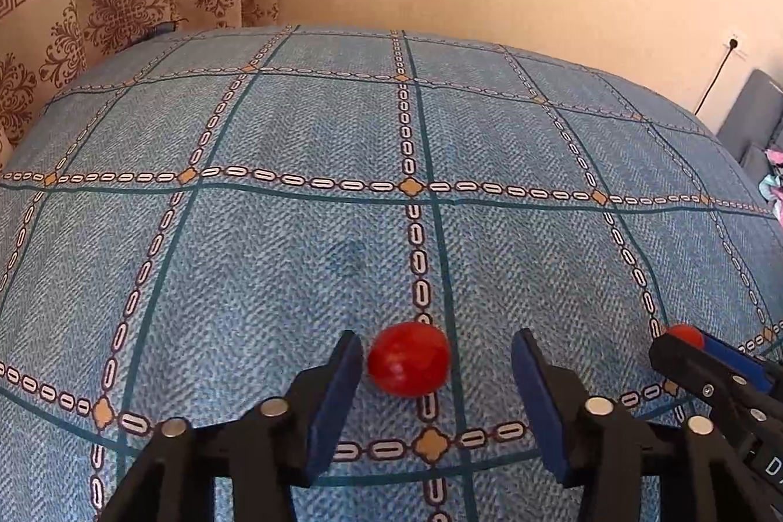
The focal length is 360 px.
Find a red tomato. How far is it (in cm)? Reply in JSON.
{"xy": [409, 356], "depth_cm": 11.1}
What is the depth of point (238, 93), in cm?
21.0
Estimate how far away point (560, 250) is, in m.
0.185
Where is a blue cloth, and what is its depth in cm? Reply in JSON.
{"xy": [218, 201], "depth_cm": 15.1}
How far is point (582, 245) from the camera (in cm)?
19.0
